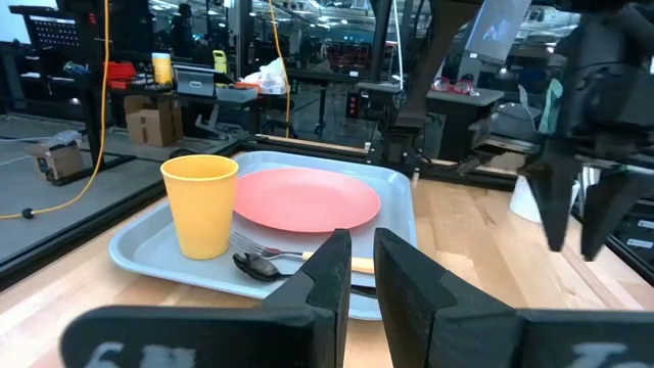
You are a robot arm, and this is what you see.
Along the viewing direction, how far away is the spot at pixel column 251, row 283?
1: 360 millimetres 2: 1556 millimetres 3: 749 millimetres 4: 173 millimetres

1: 360 millimetres

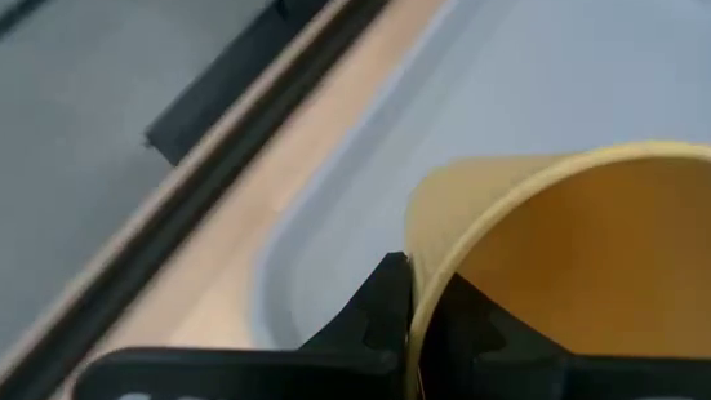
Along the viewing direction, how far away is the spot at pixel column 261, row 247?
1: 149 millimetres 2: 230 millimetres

2: 230 millimetres

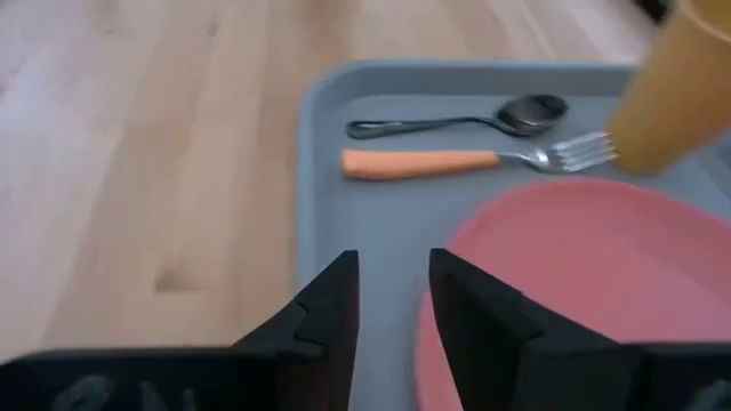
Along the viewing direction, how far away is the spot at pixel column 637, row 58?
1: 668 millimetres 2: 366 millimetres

2: 366 millimetres

